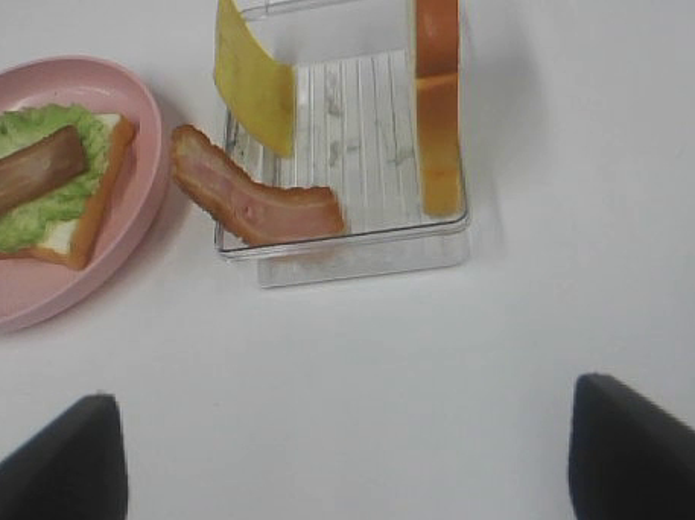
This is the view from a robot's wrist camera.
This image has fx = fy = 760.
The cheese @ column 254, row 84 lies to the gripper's left.
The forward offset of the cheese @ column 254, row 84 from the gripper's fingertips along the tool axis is 0.373 metres.
